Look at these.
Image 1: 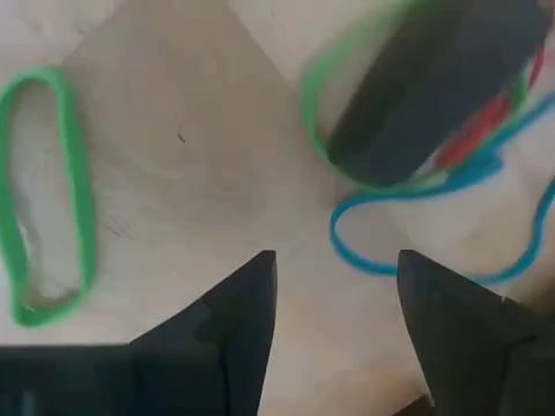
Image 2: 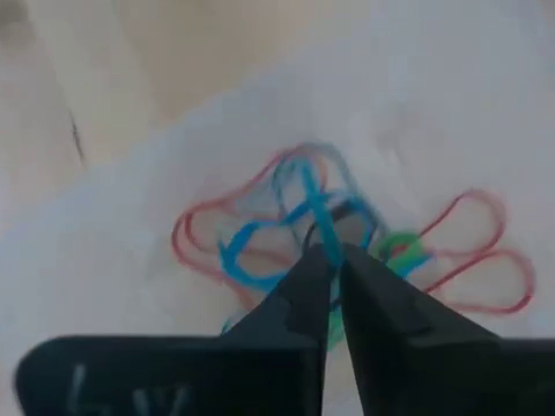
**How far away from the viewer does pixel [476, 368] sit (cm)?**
Roughly 4.0 cm.

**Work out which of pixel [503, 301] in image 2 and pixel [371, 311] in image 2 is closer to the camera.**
Pixel [371, 311] in image 2.

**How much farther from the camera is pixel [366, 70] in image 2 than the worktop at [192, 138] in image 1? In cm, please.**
8.7 cm.

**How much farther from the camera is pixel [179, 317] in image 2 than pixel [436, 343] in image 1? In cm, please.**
11.5 cm.

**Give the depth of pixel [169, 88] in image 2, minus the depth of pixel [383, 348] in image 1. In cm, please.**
4.4 cm.

